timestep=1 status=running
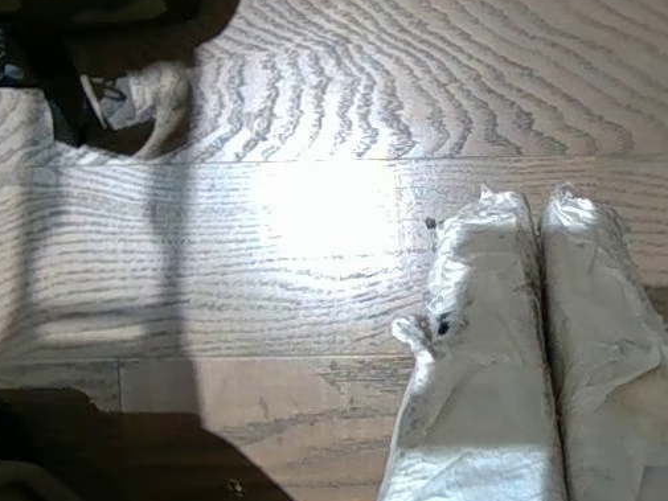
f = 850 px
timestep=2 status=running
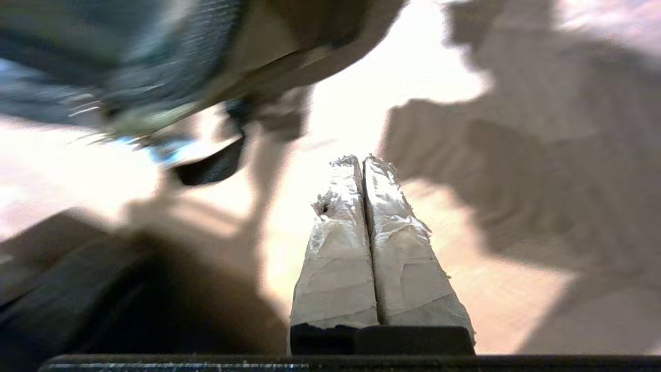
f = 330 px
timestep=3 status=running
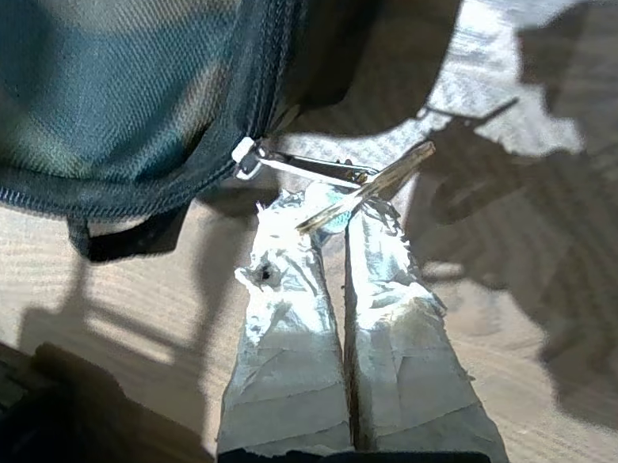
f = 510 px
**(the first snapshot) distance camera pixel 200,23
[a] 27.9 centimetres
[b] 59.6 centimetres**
[b]

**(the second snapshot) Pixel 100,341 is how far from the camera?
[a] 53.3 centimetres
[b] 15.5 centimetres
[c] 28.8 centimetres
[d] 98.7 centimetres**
[c]

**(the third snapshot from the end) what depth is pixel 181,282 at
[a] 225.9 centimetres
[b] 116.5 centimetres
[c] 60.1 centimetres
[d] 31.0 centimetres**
[c]

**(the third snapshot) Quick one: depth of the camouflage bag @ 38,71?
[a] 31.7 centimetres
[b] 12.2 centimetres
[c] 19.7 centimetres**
[b]

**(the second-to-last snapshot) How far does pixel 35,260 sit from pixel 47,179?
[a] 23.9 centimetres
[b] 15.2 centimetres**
[b]

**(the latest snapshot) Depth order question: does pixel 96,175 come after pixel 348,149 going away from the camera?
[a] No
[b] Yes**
[a]

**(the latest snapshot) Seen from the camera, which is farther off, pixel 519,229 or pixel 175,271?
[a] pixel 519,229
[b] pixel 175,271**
[b]

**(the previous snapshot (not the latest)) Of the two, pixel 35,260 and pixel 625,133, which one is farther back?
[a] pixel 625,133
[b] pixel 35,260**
[b]

